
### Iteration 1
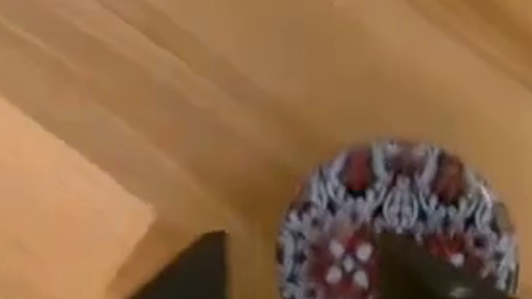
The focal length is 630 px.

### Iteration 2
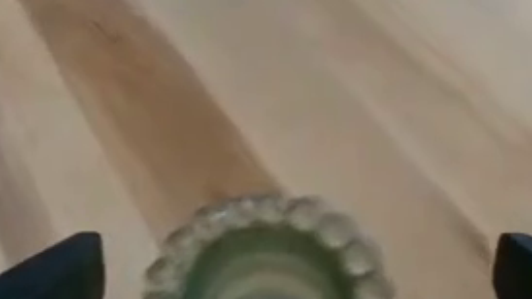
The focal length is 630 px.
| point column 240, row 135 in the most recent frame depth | 0.220 m |

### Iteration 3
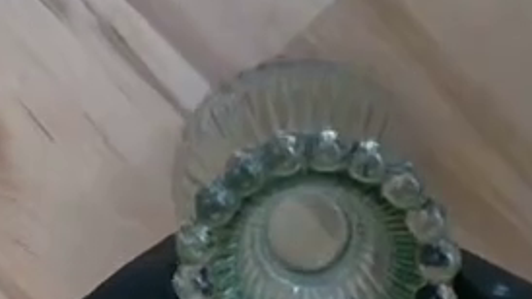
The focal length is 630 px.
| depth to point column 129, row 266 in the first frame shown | 0.203 m |
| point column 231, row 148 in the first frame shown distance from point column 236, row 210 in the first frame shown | 0.020 m |
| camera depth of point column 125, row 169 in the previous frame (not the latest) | 0.215 m |
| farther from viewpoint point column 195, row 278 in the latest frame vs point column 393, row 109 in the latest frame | point column 393, row 109 in the latest frame |
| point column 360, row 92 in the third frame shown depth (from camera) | 0.177 m |
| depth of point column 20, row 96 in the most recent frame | 0.189 m |
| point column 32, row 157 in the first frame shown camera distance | 0.205 m |
